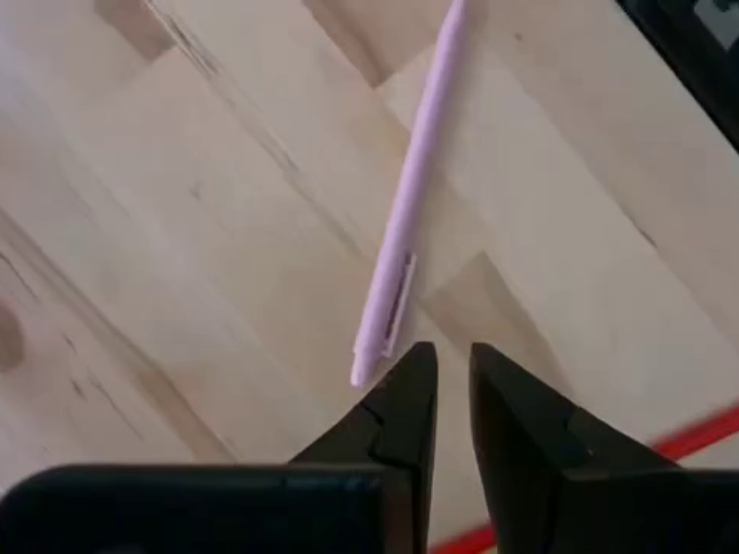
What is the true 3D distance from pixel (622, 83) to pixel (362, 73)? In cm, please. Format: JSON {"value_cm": 9.8}
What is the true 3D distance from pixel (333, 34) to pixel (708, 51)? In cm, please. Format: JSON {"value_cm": 14.3}
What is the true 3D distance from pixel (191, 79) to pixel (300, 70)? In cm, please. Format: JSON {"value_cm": 3.8}
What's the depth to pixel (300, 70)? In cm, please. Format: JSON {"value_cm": 18.2}
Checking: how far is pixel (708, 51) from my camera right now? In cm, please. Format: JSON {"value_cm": 17.9}
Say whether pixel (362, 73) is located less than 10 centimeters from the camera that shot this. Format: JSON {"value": false}
